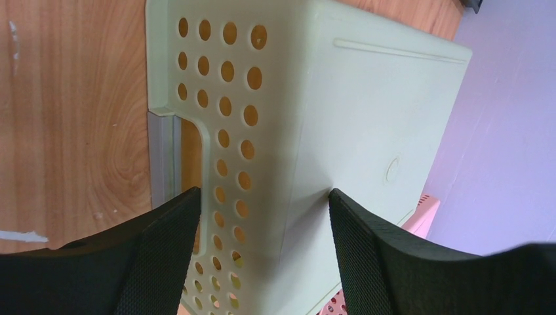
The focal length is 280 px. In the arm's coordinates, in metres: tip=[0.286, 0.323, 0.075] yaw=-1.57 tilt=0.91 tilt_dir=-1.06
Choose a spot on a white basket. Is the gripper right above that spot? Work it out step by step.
White basket: at (344, 80)
Where the gripper would land: (264, 192)
Offset right in the picture ≈ 0.019 m
Offset up in the picture ≈ 0.060 m
Picture right, in the arm's axes = (cos(yaw), sin(yaw)) = (cos(-1.57), sin(-1.57)) = (0.001, -1.000)
Picture up, in the arm's axes = (-sin(yaw), cos(yaw)) = (1.000, 0.001)
Move = offset right × picture right + offset up × picture up = 0.019 × (0.001, -1.000) + 0.060 × (1.000, 0.001) = (0.060, -0.019) m
Goal = tip + move = (0.286, 0.323) + (0.060, -0.019) = (0.346, 0.304) m
Length of the move = √(0.060² + (-0.019)²) = 0.063 m
Lined up (within 0.02 m)? 0.063 ≥ 0.02, so no
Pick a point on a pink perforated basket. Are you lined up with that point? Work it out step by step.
Pink perforated basket: at (416, 226)
Where the gripper would land: (264, 192)
Offset right in the picture ≈ 0.275 m
Offset up in the picture ≈ -0.183 m
Picture right, in the arm's axes = (cos(yaw), sin(yaw)) = (cos(-1.57), sin(-1.57)) = (0.001, -1.000)
Picture up, in the arm's axes = (-sin(yaw), cos(yaw)) = (1.000, 0.001)
Move = offset right × picture right + offset up × picture up = 0.275 × (0.001, -1.000) + (-0.183) × (1.000, 0.001) = (-0.183, -0.275) m
Goal = tip + move = (0.286, 0.323) + (-0.183, -0.275) = (0.103, 0.048) m
Length of the move = √((-0.183)² + (-0.275)²) = 0.330 m
Lined up (within 0.02 m)? 0.330 ≥ 0.02, so no
